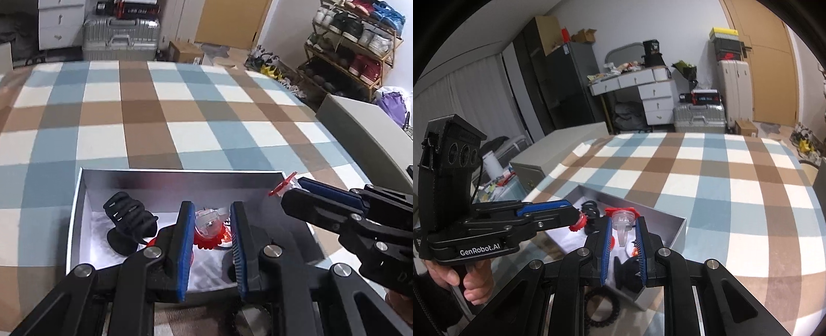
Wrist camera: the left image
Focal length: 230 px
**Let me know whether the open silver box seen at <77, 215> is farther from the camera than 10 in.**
No.

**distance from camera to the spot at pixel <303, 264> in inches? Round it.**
It's 3 in away.

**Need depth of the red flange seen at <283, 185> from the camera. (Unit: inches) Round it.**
That's 6 in.

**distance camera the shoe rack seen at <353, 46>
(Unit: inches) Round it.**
The shoe rack seen at <353, 46> sits about 46 in away.

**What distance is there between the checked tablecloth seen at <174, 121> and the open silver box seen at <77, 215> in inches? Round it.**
About 9 in, straight-line.

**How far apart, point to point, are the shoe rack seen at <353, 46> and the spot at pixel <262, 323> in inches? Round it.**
Around 67 in.

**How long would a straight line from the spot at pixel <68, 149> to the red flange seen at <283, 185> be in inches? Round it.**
Estimated: 9 in.

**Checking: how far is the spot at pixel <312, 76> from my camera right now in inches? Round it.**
I'd estimate 57 in.

